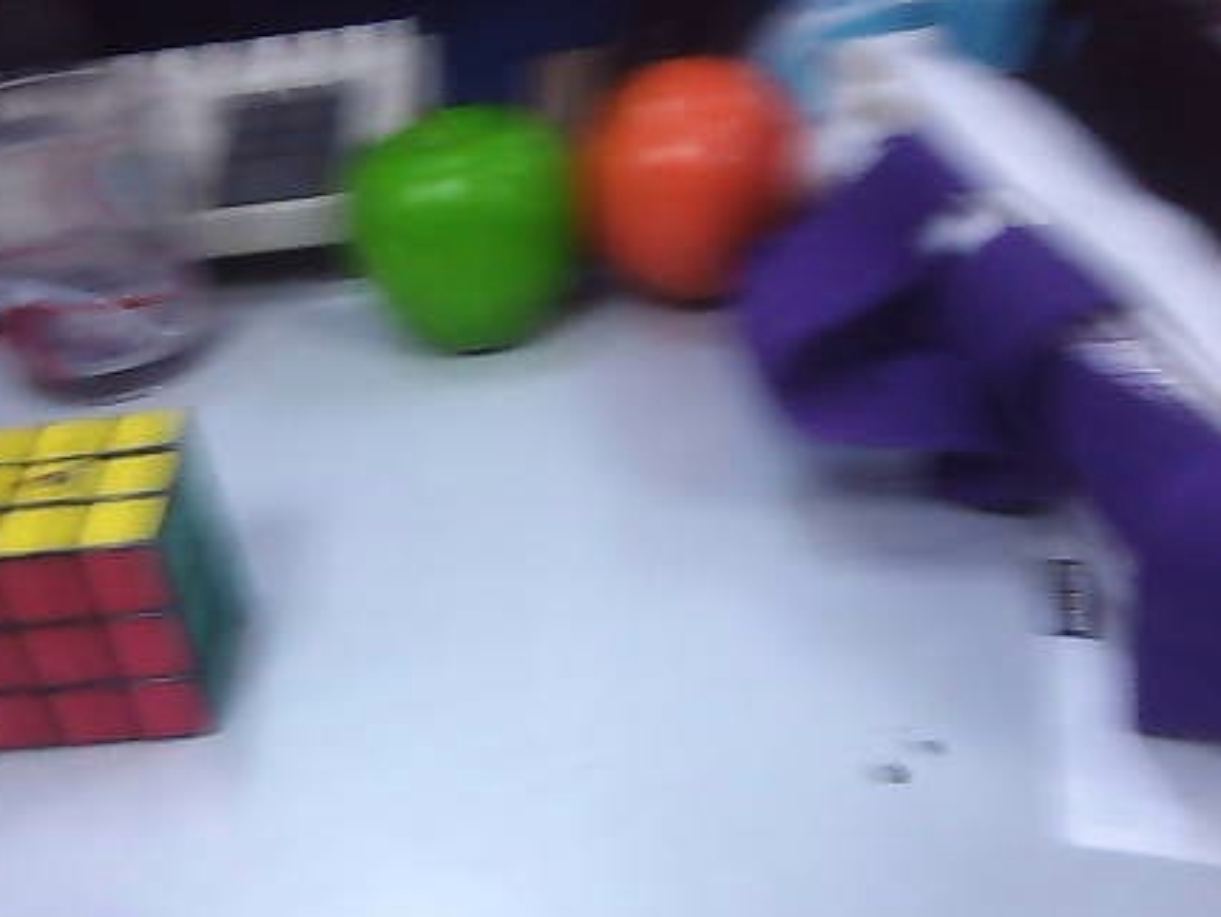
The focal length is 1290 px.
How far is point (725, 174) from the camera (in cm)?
41.2
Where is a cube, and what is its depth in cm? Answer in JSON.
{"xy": [63, 555], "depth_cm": 27.7}
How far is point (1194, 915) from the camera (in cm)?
24.6
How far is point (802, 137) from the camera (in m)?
0.422
